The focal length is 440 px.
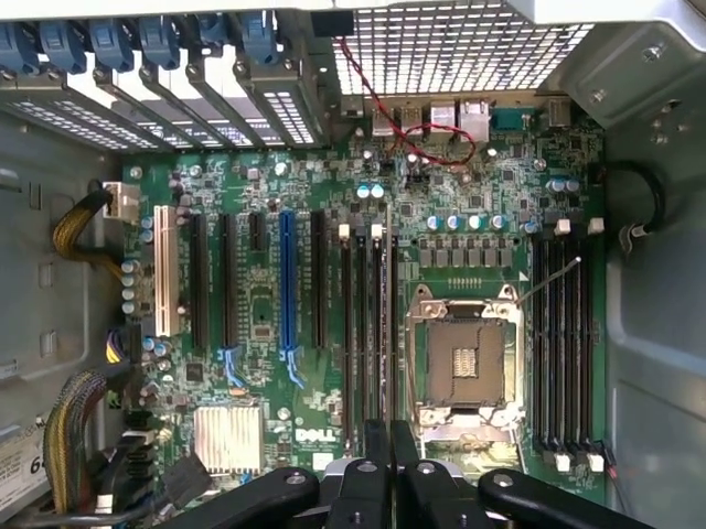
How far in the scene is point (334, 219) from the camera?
291 millimetres

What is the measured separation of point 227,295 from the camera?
0.945 ft

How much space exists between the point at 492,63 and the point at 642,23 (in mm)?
72

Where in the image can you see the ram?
(385, 330)

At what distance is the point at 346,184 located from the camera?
29.1 centimetres

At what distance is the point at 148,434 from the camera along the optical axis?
294 mm

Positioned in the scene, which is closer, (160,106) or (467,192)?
(160,106)

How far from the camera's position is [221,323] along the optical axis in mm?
295

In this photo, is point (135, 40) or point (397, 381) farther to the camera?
point (397, 381)

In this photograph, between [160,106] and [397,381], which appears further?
[397,381]

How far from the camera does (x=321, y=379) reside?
29.3 centimetres

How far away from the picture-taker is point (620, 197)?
26.3 cm

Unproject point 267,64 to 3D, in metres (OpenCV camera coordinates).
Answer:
(-0.035, -0.085, 0.179)

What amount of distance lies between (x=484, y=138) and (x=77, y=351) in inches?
10.97

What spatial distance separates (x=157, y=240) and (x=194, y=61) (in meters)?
0.135

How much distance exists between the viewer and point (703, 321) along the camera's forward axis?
0.200 meters

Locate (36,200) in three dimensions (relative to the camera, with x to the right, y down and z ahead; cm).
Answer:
(-17.1, -3.8, 23.3)

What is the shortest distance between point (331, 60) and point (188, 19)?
66mm

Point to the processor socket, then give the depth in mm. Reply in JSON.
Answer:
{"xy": [463, 357], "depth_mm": 286}
